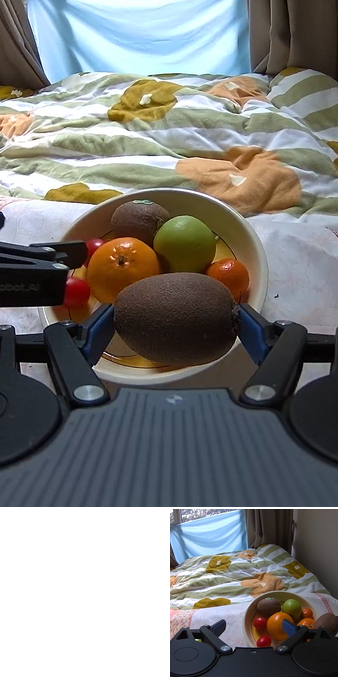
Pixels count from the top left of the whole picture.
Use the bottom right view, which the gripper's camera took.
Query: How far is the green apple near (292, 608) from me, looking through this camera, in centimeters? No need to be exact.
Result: 21
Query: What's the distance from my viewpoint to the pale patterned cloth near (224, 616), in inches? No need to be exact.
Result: 10
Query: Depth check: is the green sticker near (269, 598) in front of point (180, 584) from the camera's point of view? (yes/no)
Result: yes
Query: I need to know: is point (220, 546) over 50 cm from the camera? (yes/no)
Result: yes
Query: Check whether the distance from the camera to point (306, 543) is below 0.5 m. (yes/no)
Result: no
